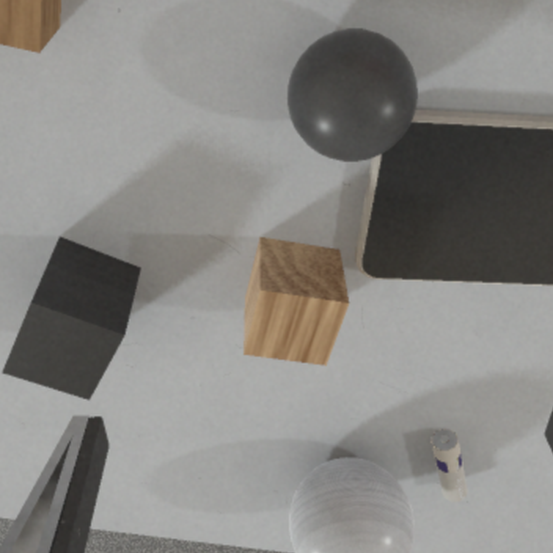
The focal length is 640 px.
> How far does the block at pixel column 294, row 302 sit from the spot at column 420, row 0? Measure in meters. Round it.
I'd say 0.12 m.
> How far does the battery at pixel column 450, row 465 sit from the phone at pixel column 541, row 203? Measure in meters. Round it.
I'd say 0.16 m.
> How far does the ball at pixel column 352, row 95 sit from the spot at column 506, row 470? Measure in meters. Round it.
I'd say 0.28 m.
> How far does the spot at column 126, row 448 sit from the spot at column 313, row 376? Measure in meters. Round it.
I'd say 0.12 m.
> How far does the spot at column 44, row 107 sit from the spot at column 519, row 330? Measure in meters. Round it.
I'd say 0.23 m.
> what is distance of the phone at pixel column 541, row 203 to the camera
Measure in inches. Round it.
Approximately 10 in.
